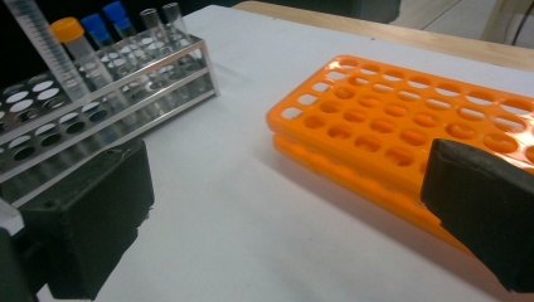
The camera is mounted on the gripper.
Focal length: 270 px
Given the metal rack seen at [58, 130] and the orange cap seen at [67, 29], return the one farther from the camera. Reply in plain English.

My answer is the metal rack.

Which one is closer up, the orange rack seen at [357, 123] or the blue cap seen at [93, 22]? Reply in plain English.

Should be the orange rack.

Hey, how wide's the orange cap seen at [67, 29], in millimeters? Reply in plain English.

It measures about 19 mm.

